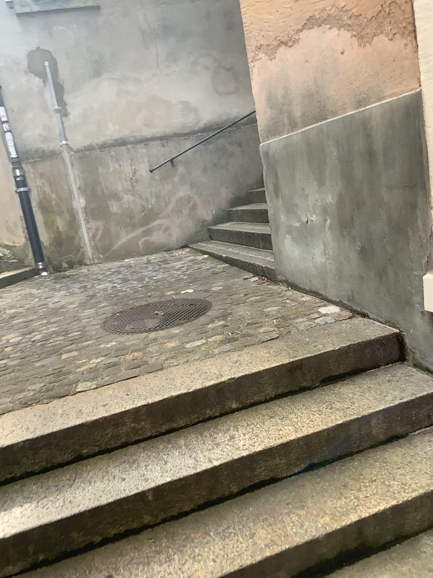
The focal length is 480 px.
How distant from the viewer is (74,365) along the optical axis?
96.7 inches

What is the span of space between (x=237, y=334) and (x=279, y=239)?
39.7 inches

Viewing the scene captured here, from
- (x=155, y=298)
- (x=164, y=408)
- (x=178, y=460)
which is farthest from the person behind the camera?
(x=155, y=298)

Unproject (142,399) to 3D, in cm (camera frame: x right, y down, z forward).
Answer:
(-30, 48, 197)

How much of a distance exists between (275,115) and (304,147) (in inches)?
13.6

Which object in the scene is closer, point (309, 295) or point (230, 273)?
point (309, 295)

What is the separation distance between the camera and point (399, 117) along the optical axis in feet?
6.36

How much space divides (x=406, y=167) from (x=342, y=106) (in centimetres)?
52

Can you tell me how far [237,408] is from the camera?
6.76 ft

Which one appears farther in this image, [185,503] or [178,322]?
[178,322]

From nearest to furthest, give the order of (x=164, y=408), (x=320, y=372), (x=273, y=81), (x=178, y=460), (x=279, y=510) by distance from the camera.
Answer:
1. (x=279, y=510)
2. (x=178, y=460)
3. (x=164, y=408)
4. (x=320, y=372)
5. (x=273, y=81)

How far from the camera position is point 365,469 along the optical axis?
5.87 feet

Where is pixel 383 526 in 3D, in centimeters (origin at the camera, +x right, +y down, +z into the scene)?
(56, 82, 161)

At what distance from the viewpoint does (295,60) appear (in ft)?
8.56

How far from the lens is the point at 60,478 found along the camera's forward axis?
1762 mm

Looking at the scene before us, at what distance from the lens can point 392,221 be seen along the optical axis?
2131mm

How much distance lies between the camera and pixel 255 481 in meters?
1.79

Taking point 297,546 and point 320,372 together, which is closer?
point 297,546

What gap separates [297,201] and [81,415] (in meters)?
1.77

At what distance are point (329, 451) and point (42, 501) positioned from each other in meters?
1.06

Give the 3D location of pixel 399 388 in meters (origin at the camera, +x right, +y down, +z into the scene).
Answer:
(0.78, 0.45, 2.04)

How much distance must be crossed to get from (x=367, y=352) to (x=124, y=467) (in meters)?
1.19

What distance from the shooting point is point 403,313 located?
2.23 meters
